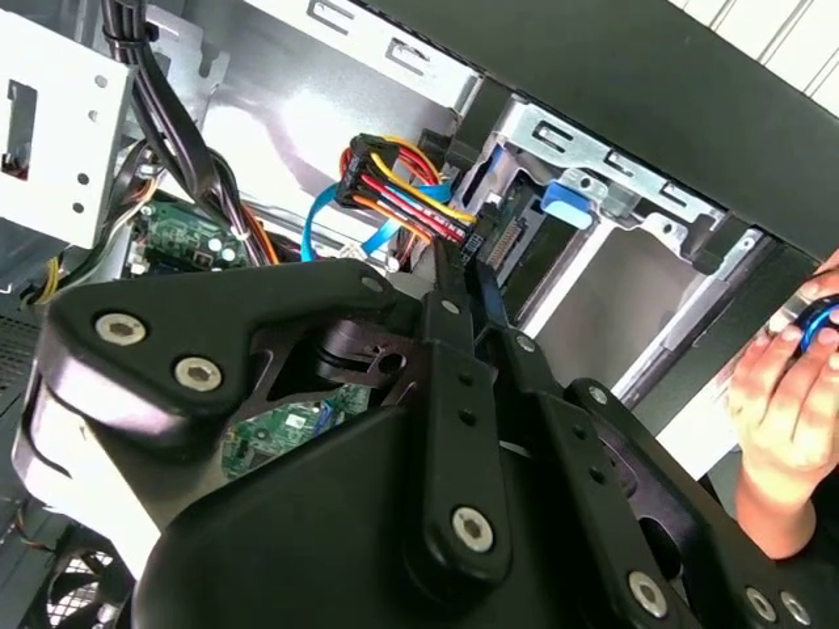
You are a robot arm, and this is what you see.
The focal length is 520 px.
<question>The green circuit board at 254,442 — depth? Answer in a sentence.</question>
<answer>I'd estimate 40.9 centimeters.</answer>
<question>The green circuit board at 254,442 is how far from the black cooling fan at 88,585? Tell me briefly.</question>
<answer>~13.6 centimeters</answer>
